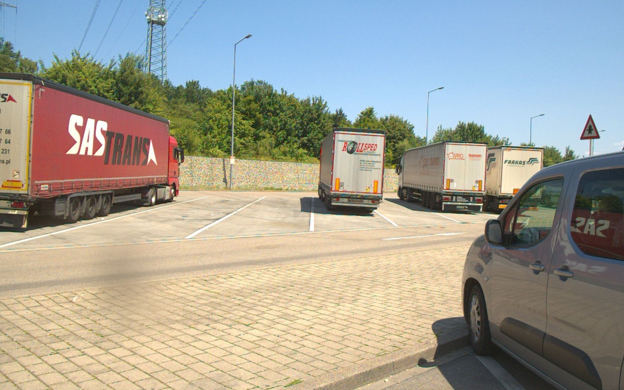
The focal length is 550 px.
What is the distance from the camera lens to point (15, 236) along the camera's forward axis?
14521mm

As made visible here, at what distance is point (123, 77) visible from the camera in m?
44.3

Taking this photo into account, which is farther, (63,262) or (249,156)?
(249,156)

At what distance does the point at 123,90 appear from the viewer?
44093 millimetres

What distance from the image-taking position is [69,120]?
16833 millimetres

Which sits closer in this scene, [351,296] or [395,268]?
[351,296]

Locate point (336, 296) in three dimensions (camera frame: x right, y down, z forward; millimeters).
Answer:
(320, 1242, 7147)

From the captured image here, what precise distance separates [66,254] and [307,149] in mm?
48576

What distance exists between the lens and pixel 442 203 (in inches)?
1265

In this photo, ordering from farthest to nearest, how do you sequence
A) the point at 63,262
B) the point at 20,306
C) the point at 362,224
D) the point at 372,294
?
the point at 362,224, the point at 63,262, the point at 372,294, the point at 20,306

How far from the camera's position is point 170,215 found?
22.1m

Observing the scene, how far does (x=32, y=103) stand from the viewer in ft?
48.1

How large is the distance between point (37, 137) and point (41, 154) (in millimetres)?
487

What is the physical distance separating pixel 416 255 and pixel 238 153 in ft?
138

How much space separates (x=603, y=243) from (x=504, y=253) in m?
1.41

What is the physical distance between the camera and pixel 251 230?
59.7 ft

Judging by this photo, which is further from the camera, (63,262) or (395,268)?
(63,262)

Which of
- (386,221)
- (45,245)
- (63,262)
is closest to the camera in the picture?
(63,262)

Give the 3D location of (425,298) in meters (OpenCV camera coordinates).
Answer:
(1.47, 1.28, 7.17)

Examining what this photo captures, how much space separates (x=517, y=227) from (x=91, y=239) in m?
12.4

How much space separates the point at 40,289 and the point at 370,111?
2532 inches

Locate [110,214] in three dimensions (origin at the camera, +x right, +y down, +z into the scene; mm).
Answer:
(-7729, 715, 21377)

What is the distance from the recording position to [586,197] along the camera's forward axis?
3.62 m
